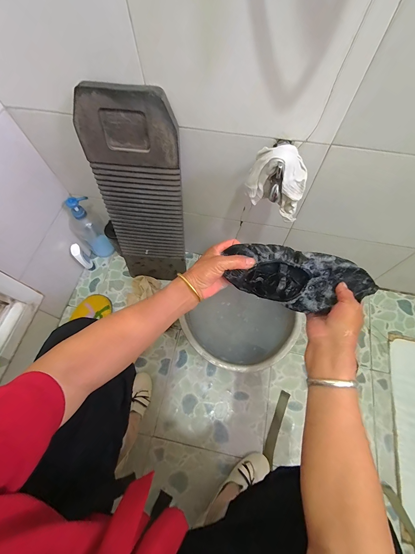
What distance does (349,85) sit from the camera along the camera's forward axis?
1.169ft

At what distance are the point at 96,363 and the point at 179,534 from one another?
0.211 metres

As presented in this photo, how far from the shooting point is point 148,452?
0.653 metres

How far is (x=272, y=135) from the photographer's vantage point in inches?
17.30

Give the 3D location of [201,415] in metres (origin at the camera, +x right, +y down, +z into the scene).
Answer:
(-0.018, 0.394, 0.696)

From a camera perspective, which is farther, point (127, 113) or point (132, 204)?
point (132, 204)

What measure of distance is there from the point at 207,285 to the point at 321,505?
282 millimetres

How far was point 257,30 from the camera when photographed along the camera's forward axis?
320mm

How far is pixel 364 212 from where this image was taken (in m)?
0.589

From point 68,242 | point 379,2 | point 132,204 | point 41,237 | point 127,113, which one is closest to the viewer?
point 379,2

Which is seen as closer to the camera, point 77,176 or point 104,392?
point 104,392

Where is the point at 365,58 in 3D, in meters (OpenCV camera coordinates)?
(0.210, -0.292, 0.327)

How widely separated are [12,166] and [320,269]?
646mm

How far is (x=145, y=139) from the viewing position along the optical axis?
0.462 metres

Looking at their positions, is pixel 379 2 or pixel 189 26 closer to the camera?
pixel 379 2

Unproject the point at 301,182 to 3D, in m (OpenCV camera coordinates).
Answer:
(0.150, -0.150, 0.390)

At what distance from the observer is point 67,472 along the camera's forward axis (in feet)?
1.115

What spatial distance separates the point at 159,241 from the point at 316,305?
1.521 ft

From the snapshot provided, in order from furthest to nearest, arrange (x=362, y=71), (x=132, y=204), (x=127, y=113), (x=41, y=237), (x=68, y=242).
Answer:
1. (x=68, y=242)
2. (x=41, y=237)
3. (x=132, y=204)
4. (x=127, y=113)
5. (x=362, y=71)

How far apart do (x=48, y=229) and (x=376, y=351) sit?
1043 mm

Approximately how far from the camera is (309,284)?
0.391 m

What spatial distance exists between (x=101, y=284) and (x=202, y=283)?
0.594m

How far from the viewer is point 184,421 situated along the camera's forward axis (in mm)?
689
